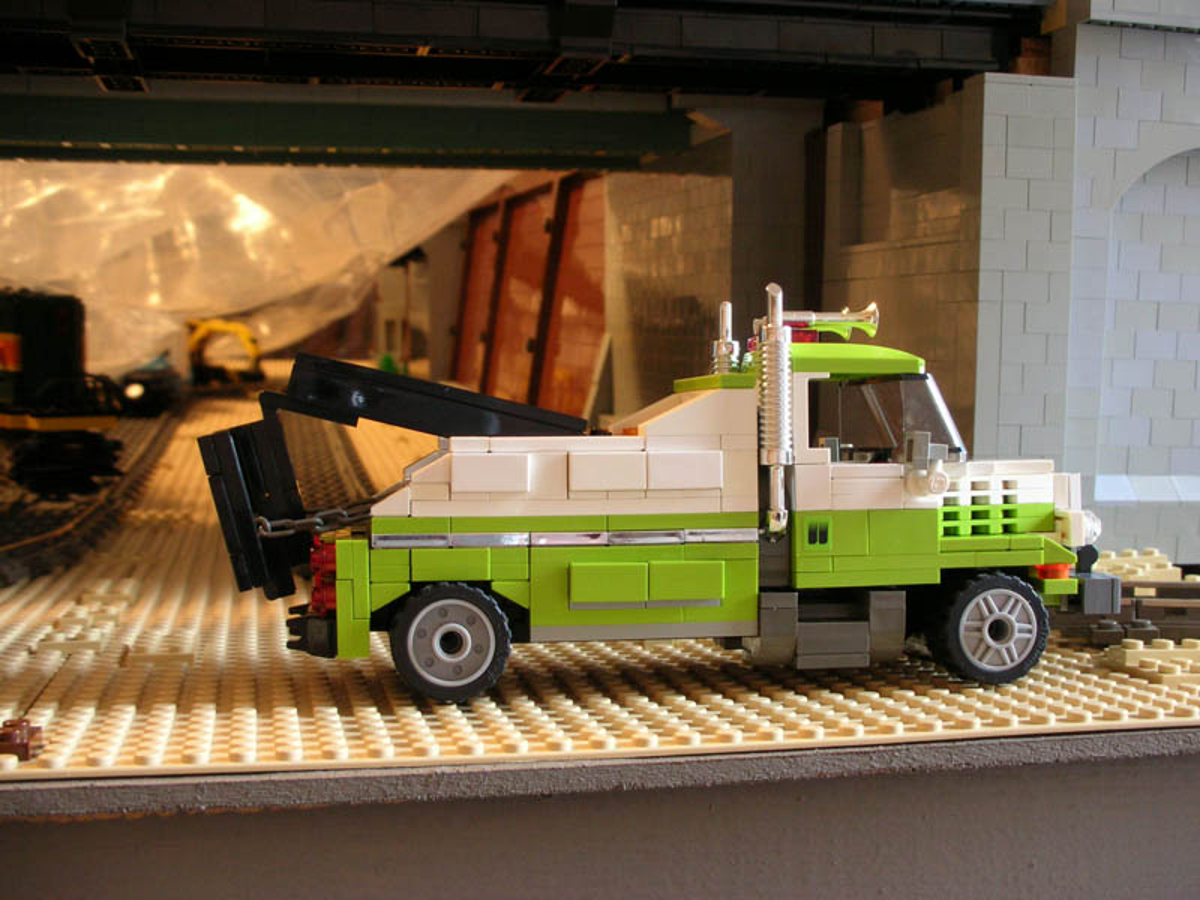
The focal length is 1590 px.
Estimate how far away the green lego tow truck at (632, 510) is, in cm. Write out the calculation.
Endpoints: (217, 510), (1081, 481)
Physical span ≈ 19.2 cm
Span in pixels = √((1081 - 217)² + (510 - 481)²) = 864 px
Depth = focal length · physical span / span in pixels = 1590 · 19.2 / 864 = 35.3 cm
